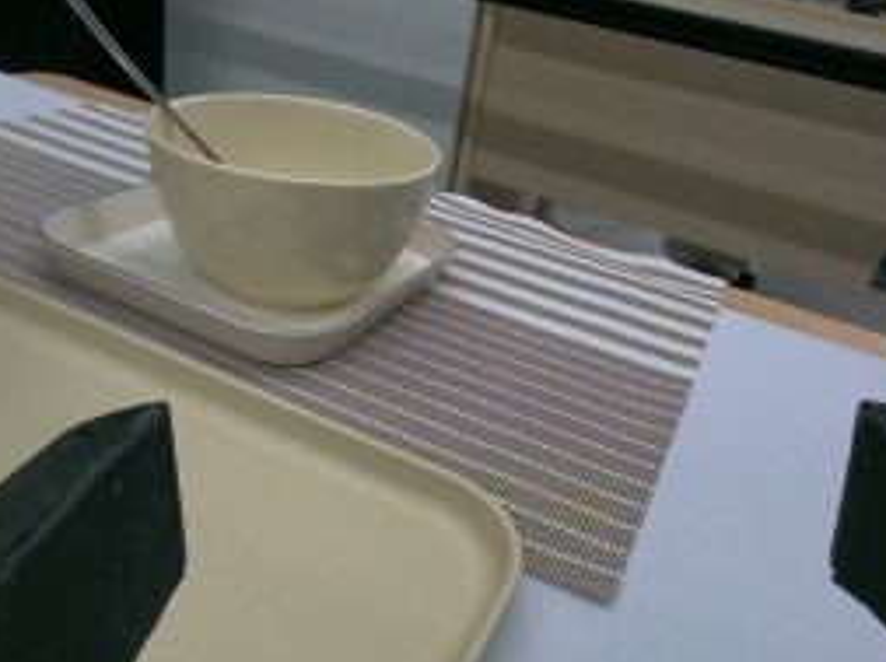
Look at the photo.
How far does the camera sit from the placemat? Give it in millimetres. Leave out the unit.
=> 315
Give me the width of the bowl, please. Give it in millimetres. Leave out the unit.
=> 102
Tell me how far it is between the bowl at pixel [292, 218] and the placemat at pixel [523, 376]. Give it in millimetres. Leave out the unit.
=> 112
